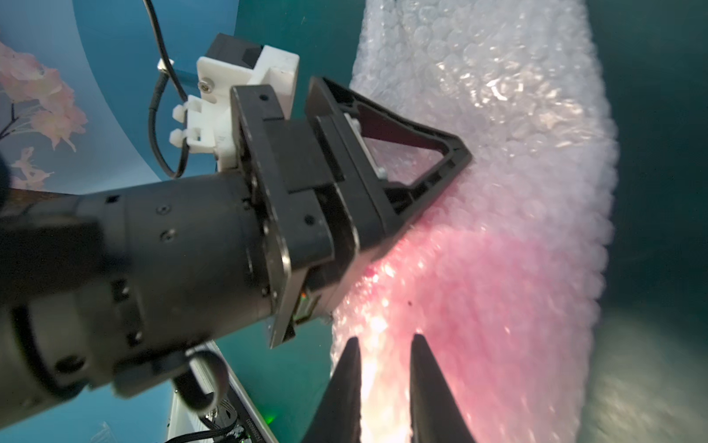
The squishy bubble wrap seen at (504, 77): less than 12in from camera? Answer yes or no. Yes.
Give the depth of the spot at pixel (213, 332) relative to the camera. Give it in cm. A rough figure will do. 11cm.
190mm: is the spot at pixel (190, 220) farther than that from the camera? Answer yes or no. No.
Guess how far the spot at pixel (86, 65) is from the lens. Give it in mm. 438mm.
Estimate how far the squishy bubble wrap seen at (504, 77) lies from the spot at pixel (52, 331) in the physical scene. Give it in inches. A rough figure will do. 7in.
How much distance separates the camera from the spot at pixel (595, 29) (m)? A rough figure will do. 0.13m.
